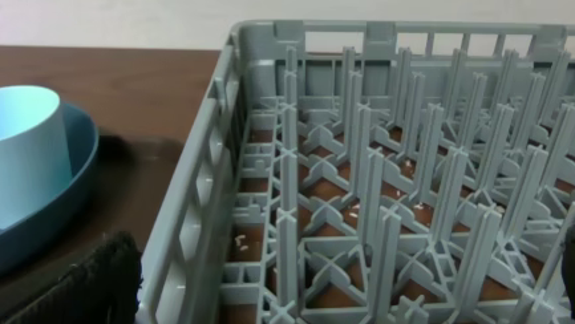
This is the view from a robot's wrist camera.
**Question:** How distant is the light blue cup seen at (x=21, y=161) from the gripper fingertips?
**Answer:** about 10.7 inches

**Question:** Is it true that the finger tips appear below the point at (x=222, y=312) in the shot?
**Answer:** no

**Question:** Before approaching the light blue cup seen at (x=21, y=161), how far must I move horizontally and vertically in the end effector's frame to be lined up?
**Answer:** 8.1 inches to the left, 2.9 inches down

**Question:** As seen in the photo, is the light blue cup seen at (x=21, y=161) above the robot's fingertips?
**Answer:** yes

